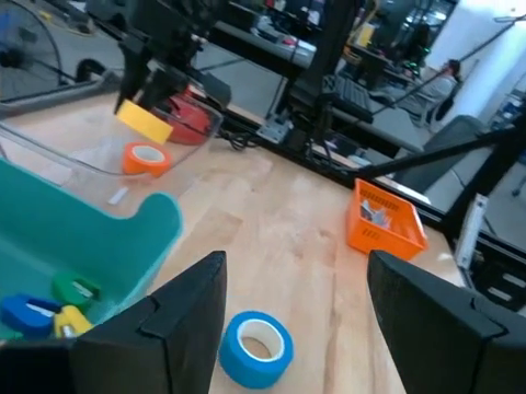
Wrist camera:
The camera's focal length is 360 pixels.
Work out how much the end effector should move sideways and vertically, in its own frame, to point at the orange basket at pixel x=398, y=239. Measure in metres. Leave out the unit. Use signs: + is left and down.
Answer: [-0.181, 0.170]
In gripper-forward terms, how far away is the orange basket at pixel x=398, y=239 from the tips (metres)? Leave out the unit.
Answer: 0.361
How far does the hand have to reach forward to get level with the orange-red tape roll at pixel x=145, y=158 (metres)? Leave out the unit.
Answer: 0.375
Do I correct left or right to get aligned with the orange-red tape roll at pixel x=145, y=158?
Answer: left
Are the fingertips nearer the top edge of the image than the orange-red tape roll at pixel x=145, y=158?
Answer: no
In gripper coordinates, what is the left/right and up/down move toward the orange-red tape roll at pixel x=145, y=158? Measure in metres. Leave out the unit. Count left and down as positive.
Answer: [0.172, 0.055]
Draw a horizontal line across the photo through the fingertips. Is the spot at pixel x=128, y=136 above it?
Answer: yes
